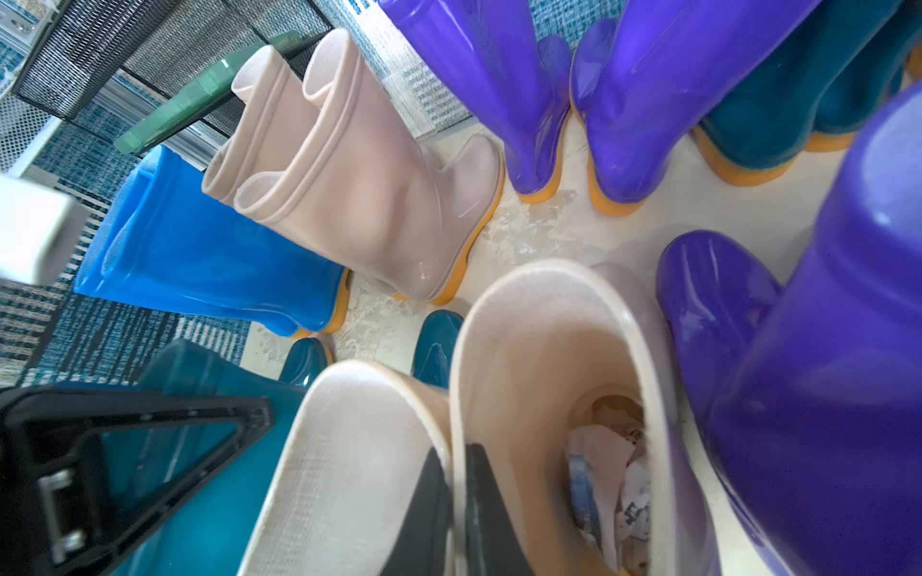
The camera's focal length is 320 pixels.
Compute the up-down displacement of the purple rubber boot at column 504, row 73 from the gripper's pointing axis in the gripper frame. Report lengths in millimeters.

Target offset 116 mm up.

Side of the purple rubber boot at column 504, row 73 with respect to the end effector: left or right?

Right, as far as I can tell.

i need the depth for the purple rubber boot at column 504, row 73
Report lengths in millimeters.

That's 285 mm.

